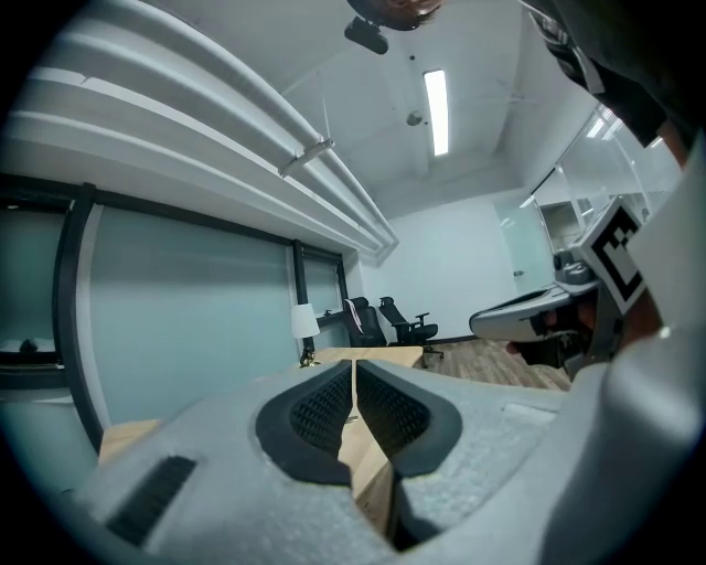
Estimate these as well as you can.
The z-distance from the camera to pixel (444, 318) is 2.67 m.
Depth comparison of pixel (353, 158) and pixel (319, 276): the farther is pixel (353, 158).
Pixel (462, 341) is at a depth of 2.51 m.
